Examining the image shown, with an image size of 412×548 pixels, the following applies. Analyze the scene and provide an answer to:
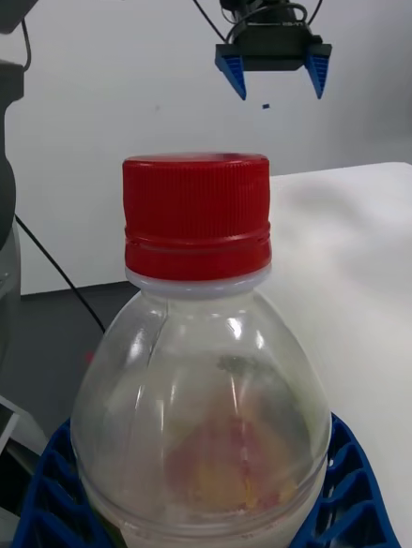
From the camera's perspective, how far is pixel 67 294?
2.147 m

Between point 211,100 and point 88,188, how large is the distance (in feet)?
2.448

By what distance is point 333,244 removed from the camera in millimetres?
614

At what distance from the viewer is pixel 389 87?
175.6 cm

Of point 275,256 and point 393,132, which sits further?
point 393,132

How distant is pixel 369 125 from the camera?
1835 mm

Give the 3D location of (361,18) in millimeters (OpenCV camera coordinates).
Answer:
(677, -1114, 1614)

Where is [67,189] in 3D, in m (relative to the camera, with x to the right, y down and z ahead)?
(-0.708, -0.431, 1.883)

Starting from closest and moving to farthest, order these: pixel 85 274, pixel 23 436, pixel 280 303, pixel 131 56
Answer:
pixel 280 303, pixel 23 436, pixel 131 56, pixel 85 274

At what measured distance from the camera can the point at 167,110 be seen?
1.748 metres

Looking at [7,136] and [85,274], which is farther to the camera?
[85,274]

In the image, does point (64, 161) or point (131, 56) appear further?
point (64, 161)

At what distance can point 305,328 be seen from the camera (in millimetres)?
420

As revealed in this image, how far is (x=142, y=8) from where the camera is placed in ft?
5.070

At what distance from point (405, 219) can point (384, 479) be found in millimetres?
534

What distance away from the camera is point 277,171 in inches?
75.62

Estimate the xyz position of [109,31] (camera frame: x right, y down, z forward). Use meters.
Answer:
(-0.411, -1.033, 1.572)

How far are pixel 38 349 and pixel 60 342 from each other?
104 millimetres

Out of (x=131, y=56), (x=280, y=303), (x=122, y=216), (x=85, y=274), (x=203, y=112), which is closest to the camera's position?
(x=280, y=303)

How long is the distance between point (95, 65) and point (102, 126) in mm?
257

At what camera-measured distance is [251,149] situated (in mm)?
1861

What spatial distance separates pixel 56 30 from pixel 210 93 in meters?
0.695

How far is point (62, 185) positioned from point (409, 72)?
5.758 ft
